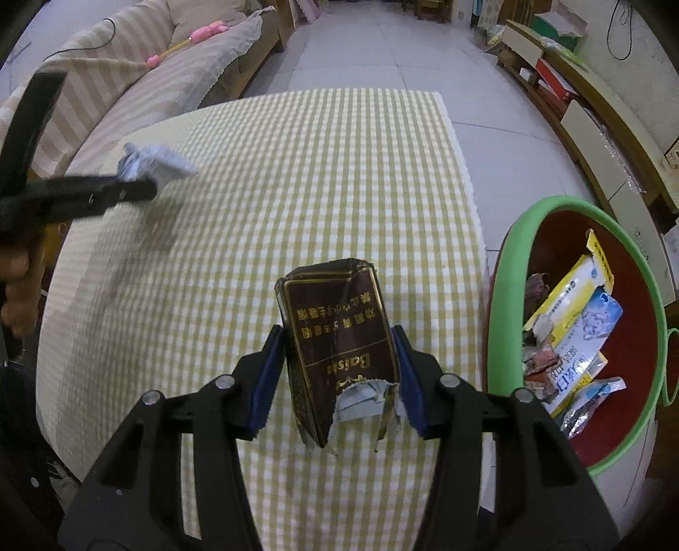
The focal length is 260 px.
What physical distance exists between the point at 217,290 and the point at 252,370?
0.119m

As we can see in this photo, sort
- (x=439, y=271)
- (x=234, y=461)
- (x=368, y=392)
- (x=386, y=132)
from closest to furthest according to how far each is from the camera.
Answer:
1. (x=234, y=461)
2. (x=368, y=392)
3. (x=439, y=271)
4. (x=386, y=132)

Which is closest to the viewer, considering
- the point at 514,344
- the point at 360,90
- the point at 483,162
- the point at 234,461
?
the point at 234,461

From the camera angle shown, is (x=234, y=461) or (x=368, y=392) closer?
(x=234, y=461)

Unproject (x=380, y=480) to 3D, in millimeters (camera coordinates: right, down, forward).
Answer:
(27, 137, 123)

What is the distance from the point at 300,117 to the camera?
25.9 cm

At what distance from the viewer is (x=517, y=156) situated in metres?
0.791

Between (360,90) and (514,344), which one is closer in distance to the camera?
(514,344)

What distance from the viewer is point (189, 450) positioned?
0.443 ft

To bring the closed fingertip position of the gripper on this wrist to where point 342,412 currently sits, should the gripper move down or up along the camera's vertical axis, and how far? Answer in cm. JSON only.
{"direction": "down", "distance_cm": 2.5}

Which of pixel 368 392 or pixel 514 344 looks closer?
pixel 368 392

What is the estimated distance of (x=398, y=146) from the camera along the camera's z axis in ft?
0.749

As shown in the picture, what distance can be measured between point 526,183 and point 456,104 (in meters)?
0.509

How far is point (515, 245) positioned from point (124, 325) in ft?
1.066

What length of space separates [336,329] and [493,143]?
1082mm

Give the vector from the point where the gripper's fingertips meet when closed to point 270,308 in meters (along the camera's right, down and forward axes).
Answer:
(-0.048, -0.007, 0.046)

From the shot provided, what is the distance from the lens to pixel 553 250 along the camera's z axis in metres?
0.205

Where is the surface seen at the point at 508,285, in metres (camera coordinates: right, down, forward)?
(0.105, 0.012, 0.135)

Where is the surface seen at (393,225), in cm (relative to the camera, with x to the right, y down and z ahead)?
(4.2, -3.1, 19.4)

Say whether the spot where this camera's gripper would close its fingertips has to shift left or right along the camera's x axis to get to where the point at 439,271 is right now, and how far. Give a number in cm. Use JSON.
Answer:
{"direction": "right", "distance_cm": 7.1}

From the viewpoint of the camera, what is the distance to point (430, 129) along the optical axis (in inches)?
9.27

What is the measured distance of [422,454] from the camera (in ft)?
0.419

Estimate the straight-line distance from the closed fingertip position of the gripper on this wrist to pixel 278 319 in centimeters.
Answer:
5.9

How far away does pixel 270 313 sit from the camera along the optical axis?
0.570ft

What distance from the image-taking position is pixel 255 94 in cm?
108.9

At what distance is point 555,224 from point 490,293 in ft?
0.355

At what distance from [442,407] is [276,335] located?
73mm
